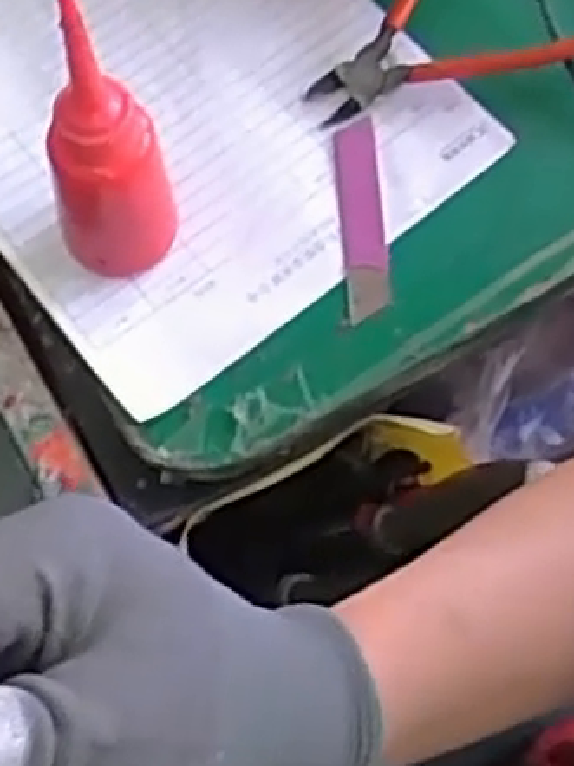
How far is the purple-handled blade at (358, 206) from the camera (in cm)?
51.9
